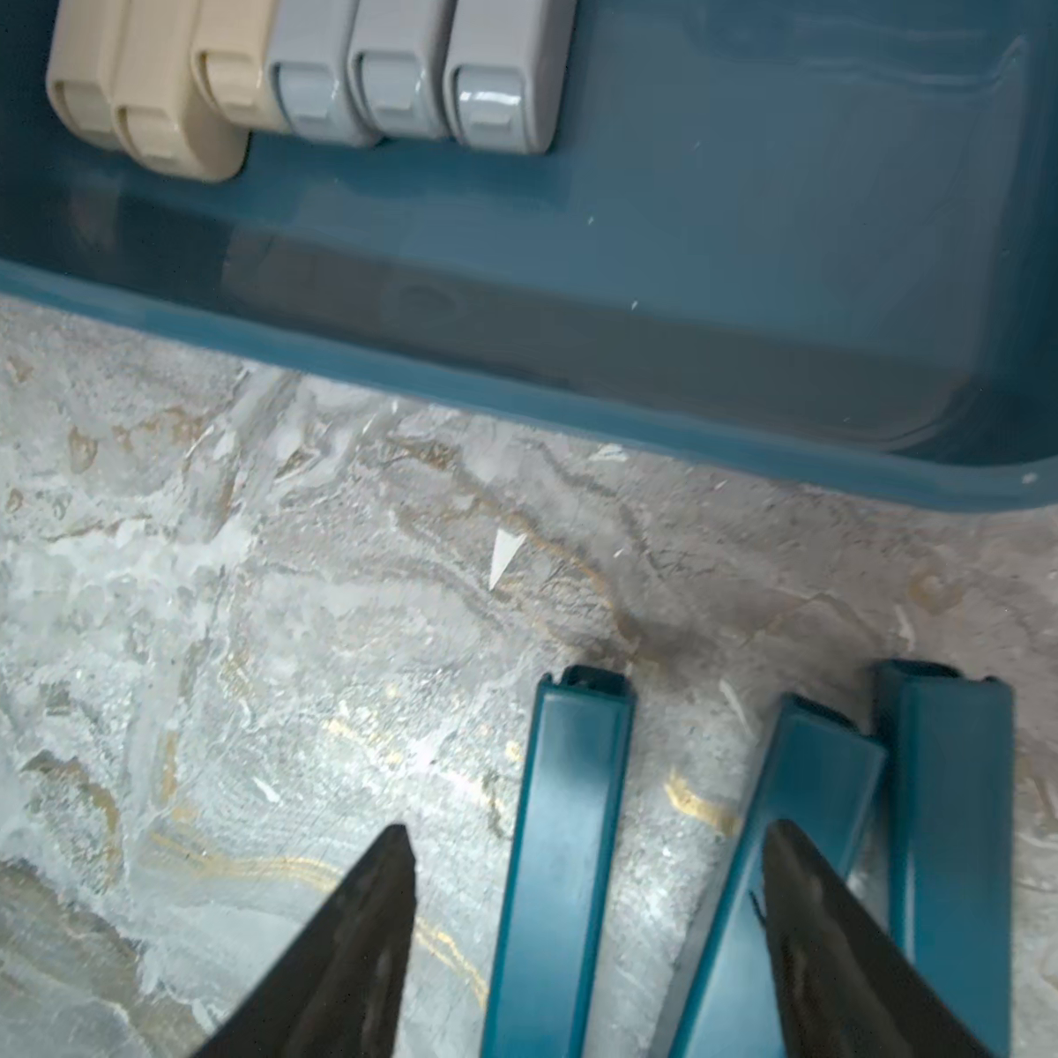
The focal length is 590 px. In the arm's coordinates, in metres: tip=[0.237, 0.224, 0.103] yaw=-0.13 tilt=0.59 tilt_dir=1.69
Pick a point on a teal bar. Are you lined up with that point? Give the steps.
Teal bar: pixel (581, 718)
Spot straight below the gripper: (635, 755)
Offset right in the image ≈ -0.014 m
Offset up in the image ≈ 0.008 m
Image right, in the arm's axes = (cos(yaw), sin(yaw)) = (cos(-0.13), sin(-0.13)) = (0.992, -0.130)
Image up, in the arm's axes = (-sin(yaw), cos(yaw)) = (0.130, 0.992)
Move = offset right × image right + offset up × image up = -0.014 × (0.992, -0.130) + 0.008 × (0.130, 0.992) = (-0.013, 0.010) m
Target = tip + move = (0.237, 0.224) + (-0.013, 0.010) = (0.224, 0.234) m
Distance to move = √((-0.013)² + 0.010²) = 0.016 m
Lined up (within 0.02 m)? 0.016 < 0.02, so yes
